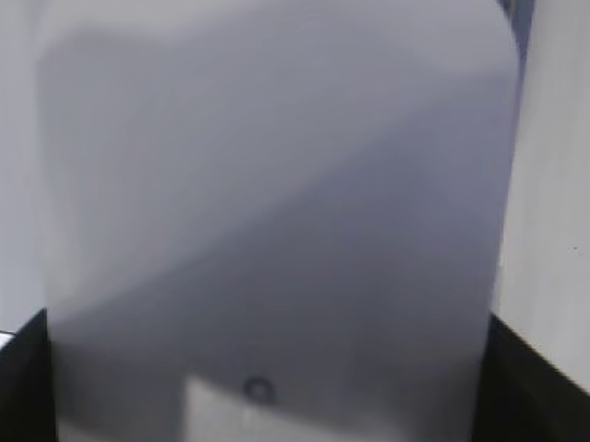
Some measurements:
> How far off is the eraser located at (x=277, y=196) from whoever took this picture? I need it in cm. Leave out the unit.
9.4
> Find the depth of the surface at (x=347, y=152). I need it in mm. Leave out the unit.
93
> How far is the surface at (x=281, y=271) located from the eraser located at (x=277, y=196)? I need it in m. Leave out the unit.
0.010
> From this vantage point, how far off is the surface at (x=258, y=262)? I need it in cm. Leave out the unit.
9.6
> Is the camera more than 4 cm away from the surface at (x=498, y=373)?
yes
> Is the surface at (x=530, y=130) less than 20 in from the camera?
yes
